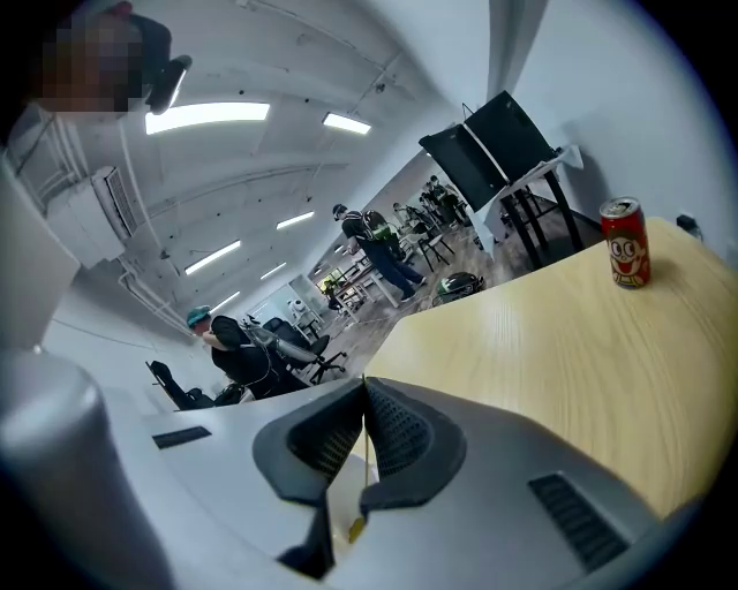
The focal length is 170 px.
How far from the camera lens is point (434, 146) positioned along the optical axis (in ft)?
2.321

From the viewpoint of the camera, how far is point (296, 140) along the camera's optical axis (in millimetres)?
2496

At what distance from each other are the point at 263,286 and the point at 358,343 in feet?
14.290

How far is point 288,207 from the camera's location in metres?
4.649

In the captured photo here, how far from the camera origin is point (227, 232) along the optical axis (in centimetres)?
351.8

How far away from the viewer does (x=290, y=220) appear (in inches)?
154.67

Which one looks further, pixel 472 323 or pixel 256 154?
pixel 256 154

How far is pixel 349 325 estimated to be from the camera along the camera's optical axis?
3.771 meters

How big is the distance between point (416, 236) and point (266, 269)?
4.810 metres

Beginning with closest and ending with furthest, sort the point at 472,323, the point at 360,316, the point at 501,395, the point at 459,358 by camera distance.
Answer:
the point at 501,395, the point at 459,358, the point at 472,323, the point at 360,316

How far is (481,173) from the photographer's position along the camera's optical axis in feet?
2.496

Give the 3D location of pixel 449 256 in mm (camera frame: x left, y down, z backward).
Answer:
(-1554, -641, -3070)

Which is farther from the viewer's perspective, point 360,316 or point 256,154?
point 360,316

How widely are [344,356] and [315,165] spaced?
4195 millimetres

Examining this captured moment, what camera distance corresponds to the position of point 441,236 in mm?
2868

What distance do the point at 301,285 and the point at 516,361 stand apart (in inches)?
228.78

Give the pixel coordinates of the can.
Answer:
(623,243)

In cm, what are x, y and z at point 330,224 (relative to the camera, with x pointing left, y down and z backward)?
(113.8, -207.9, -520.3)
